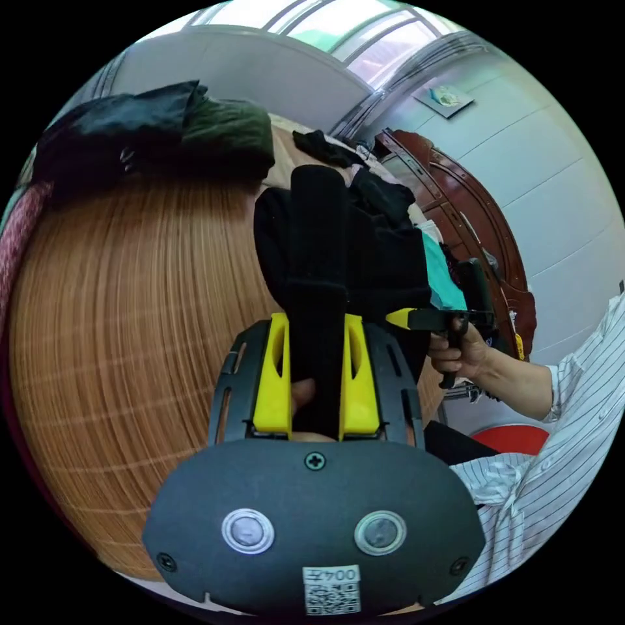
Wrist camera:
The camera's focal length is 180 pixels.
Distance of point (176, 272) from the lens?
approx. 0.173 m
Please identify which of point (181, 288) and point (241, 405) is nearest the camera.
point (241, 405)
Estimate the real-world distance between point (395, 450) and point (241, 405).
approx. 0.059 m
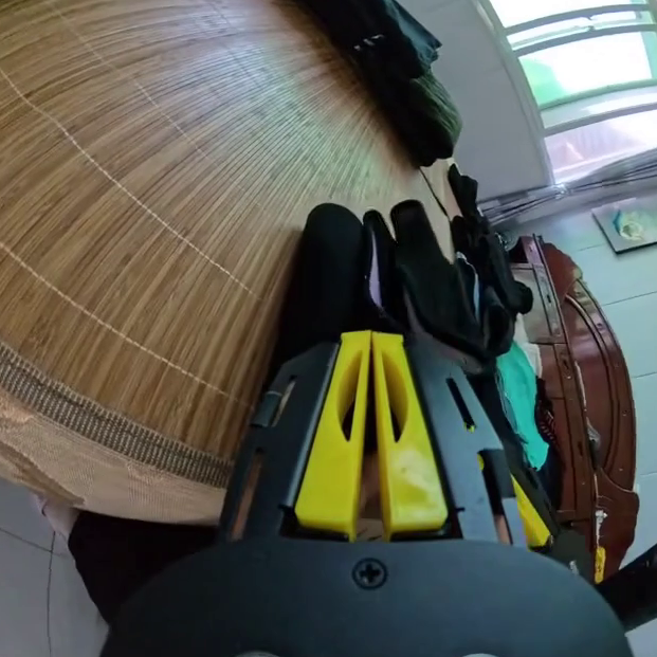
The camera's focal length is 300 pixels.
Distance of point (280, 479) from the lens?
approx. 0.067 m
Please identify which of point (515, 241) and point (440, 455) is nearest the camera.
point (440, 455)
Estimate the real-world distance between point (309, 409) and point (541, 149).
approx. 2.702 m
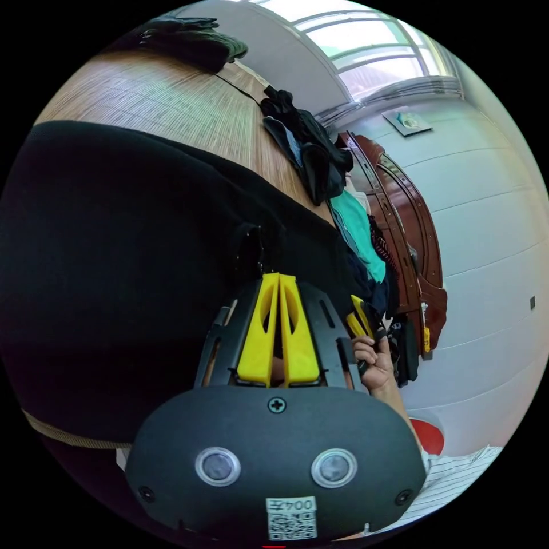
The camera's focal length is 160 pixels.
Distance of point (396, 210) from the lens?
approx. 1.047 m
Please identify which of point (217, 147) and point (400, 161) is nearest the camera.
point (217, 147)
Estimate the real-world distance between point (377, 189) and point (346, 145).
approx. 0.713 m
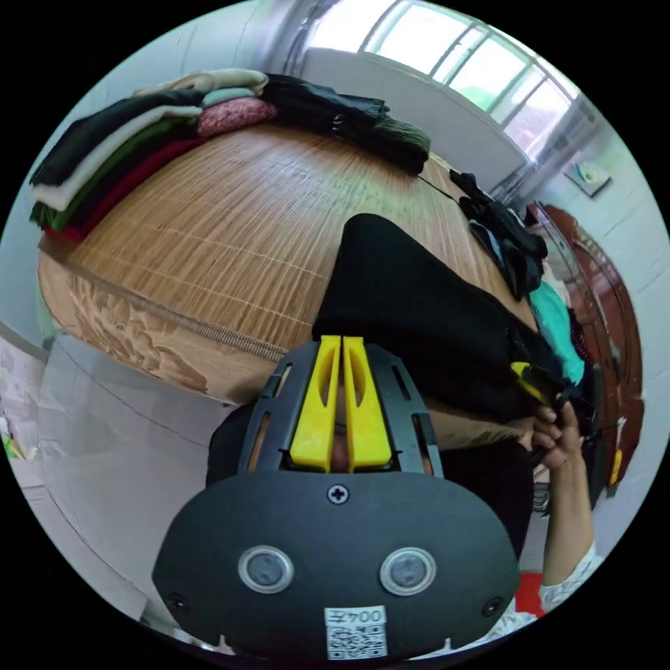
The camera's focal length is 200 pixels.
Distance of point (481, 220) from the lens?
approx. 0.517 m
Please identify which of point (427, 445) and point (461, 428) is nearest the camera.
point (427, 445)
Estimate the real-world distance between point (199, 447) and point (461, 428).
approx. 0.789 m
